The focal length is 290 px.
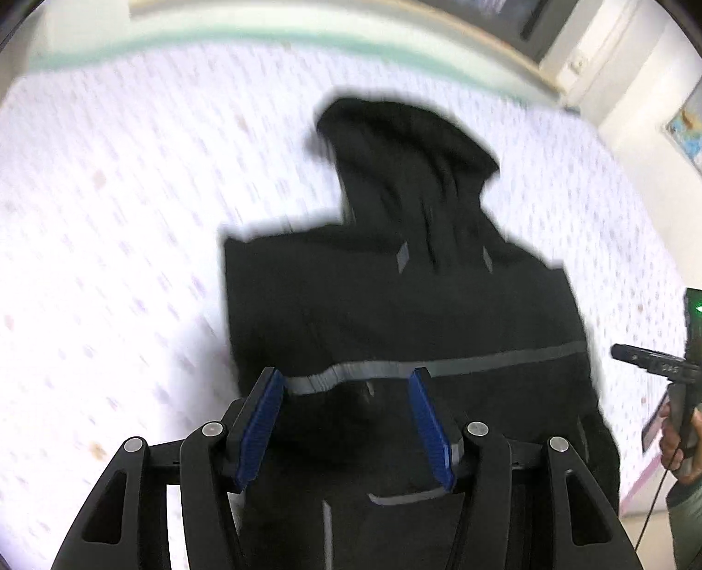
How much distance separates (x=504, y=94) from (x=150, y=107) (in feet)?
2.983

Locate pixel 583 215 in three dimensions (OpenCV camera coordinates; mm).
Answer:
(556, -175, 500)

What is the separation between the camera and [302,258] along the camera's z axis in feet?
0.839

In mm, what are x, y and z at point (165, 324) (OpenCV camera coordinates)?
(-160, 32, 208)

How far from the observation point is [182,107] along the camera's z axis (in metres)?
0.326

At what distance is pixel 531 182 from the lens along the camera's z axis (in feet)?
1.641

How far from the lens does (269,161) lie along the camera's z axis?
1.068ft

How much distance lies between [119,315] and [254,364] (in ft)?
0.457

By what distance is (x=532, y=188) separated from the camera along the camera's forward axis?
0.490 m

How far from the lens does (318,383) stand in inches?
8.20

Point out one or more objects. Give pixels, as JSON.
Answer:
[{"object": "white bedsheet", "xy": [100, 213]}]

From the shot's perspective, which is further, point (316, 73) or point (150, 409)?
point (316, 73)

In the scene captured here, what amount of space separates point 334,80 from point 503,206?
402 mm

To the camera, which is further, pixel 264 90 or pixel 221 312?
pixel 264 90

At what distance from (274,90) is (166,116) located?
189 millimetres

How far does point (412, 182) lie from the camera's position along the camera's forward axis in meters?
0.326

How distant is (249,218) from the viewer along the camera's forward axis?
279mm
